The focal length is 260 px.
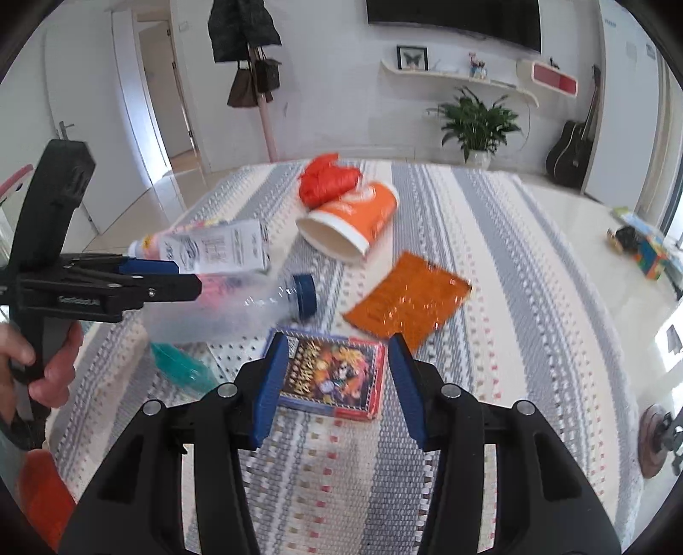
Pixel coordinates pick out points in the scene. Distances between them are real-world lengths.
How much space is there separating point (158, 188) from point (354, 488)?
2.560m

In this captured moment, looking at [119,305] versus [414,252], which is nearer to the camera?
[119,305]

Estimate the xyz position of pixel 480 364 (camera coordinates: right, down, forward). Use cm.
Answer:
(12.0, 7.5, 19.4)

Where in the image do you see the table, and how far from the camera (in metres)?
(533, 299), 0.234 metres

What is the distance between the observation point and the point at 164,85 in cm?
209.4

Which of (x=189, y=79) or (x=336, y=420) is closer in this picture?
(x=336, y=420)

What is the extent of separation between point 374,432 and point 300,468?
0.197ft

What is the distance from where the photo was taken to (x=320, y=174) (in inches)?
14.39

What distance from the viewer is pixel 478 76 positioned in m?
1.052

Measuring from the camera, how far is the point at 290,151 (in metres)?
1.675

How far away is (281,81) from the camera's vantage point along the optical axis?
4.307ft

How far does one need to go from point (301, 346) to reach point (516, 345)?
195 mm

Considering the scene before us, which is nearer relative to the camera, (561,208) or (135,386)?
(135,386)

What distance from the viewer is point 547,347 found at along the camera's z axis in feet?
0.630

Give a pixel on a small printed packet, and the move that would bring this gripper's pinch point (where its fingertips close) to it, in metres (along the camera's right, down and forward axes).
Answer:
(337,376), offset (-0.003, 0.035, 0.051)

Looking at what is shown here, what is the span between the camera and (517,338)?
205mm

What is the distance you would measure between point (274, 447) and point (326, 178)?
0.331 m

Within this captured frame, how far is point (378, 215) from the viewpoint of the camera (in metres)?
0.299

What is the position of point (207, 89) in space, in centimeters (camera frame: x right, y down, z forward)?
(-94.2, -133.7, 133.4)
